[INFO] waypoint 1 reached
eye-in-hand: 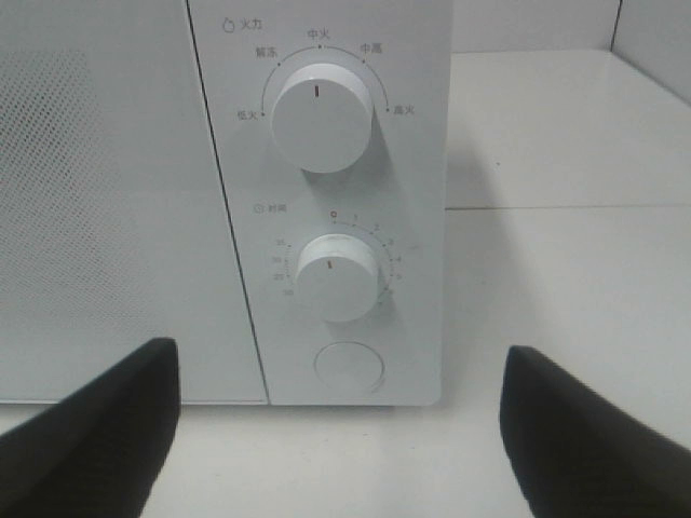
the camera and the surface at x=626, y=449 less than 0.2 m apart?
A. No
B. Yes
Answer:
B
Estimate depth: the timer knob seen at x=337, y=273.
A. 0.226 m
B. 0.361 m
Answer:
A
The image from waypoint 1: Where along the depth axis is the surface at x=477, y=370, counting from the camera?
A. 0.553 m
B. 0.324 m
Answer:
B
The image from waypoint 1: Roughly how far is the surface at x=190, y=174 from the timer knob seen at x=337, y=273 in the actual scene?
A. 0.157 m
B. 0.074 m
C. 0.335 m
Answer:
B
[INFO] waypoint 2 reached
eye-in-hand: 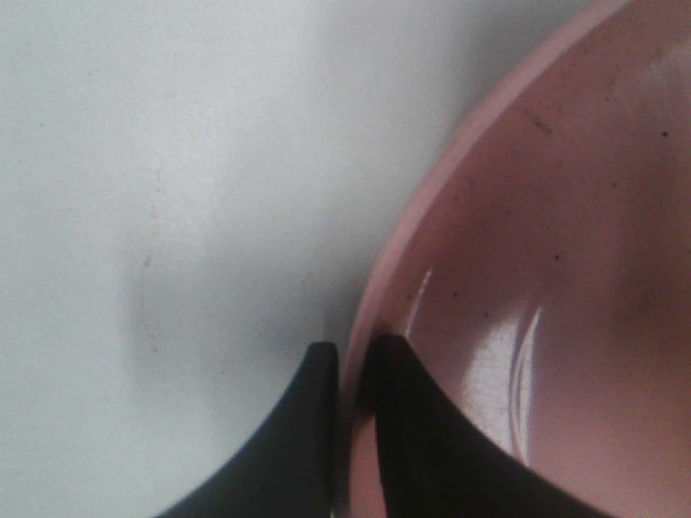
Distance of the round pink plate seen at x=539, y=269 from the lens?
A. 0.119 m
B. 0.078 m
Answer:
A
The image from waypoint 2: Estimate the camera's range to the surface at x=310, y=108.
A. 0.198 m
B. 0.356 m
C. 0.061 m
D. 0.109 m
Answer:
D
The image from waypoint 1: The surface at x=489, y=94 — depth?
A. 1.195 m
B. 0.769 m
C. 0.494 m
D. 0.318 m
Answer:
B
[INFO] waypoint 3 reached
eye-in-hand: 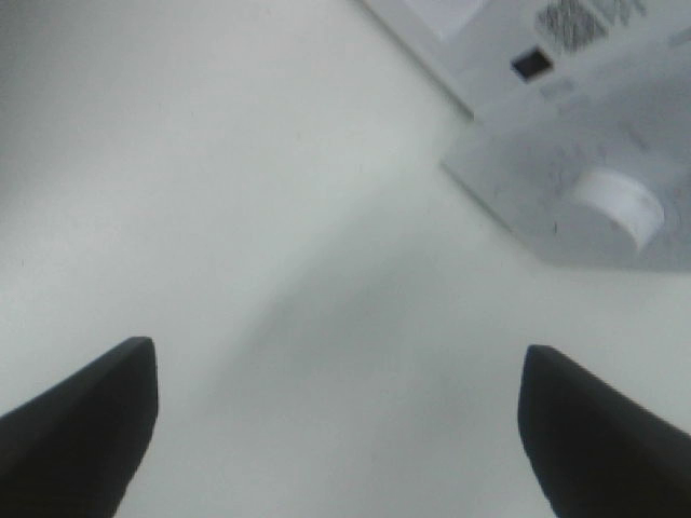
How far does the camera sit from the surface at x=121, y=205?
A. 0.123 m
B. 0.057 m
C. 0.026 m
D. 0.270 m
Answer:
D
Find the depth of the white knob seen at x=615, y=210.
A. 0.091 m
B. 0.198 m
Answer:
B
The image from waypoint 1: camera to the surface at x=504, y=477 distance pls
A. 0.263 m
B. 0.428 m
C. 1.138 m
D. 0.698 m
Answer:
A
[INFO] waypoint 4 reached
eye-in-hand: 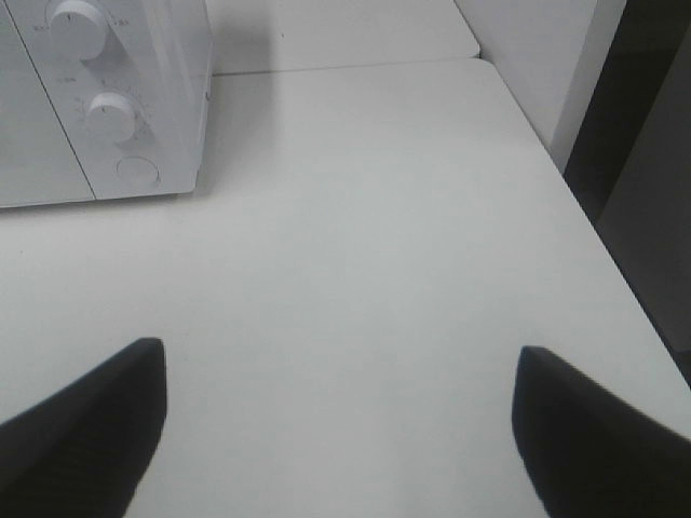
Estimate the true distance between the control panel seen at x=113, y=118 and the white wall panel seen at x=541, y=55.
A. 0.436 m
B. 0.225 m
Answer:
A
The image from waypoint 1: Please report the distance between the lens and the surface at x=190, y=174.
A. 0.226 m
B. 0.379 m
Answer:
A
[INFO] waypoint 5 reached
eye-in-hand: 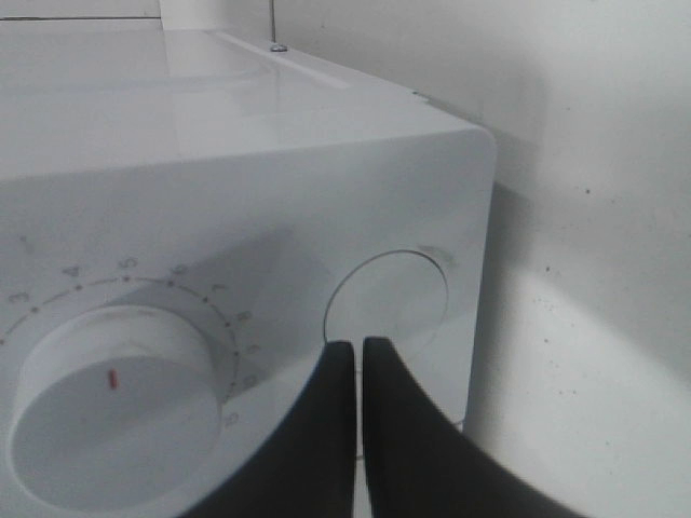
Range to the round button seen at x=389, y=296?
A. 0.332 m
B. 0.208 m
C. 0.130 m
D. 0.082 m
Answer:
C
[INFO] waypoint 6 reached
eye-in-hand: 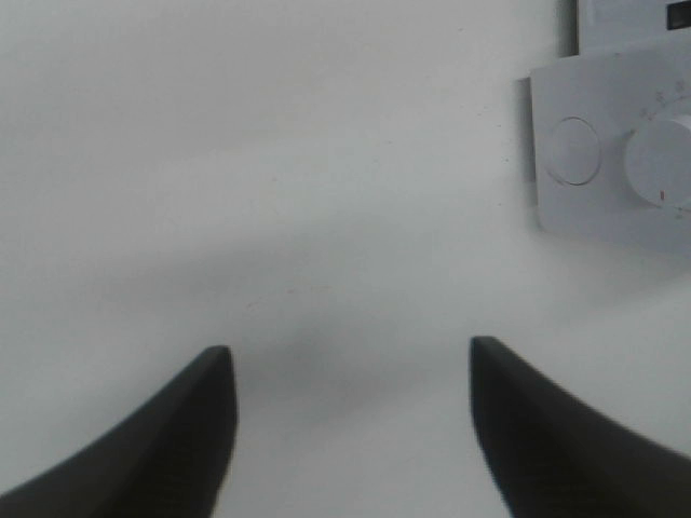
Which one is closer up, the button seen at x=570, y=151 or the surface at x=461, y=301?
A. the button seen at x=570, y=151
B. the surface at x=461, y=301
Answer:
A
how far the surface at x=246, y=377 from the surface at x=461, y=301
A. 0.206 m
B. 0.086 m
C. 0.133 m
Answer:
C
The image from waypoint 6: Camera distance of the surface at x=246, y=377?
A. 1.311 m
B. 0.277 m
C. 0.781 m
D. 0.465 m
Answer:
B
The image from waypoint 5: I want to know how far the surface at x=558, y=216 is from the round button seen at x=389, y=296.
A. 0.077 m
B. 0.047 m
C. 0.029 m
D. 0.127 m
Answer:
B
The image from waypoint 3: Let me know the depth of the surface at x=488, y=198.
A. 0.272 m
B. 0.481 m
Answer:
A
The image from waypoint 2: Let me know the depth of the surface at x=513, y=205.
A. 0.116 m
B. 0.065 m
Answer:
A
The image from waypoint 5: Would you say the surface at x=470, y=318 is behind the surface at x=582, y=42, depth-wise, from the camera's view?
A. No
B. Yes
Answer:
B
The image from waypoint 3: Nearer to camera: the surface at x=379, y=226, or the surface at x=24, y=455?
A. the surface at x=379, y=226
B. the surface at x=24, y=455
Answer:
B
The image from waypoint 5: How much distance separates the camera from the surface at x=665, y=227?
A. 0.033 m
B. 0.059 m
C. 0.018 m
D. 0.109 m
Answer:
D
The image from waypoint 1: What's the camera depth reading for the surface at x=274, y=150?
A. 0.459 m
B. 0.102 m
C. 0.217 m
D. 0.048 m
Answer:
C
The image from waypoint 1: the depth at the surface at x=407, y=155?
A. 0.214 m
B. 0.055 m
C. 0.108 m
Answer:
A
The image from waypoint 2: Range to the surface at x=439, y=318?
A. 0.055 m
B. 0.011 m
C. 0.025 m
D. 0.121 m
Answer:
D
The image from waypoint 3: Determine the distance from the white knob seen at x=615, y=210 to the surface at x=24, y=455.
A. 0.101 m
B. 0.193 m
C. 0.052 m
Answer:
B
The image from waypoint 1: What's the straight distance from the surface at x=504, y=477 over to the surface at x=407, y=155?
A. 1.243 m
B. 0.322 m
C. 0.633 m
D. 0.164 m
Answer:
D
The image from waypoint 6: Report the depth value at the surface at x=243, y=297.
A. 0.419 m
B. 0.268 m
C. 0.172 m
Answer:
B
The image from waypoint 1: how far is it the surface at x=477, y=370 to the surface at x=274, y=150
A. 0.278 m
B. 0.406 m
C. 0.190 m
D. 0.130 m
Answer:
C
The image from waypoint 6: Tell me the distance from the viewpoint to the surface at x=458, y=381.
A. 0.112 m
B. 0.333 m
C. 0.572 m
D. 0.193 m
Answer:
B
